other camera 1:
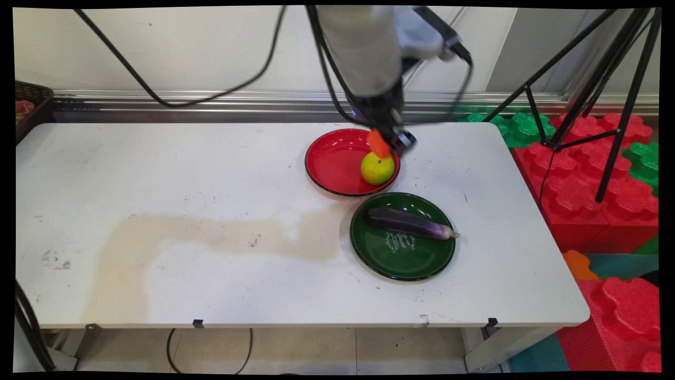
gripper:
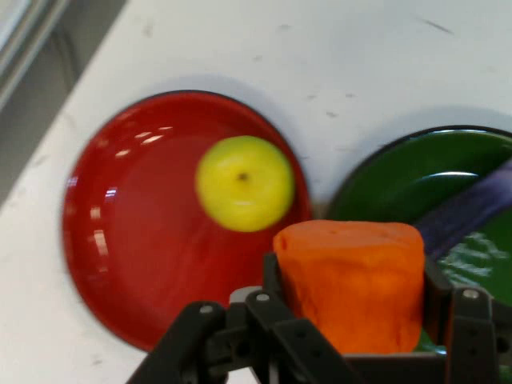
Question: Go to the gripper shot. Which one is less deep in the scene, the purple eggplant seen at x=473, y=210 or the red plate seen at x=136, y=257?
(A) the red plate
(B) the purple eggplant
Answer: (B) the purple eggplant

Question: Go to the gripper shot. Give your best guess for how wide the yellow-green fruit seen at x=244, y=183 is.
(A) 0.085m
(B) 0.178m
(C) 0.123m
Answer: (A) 0.085m

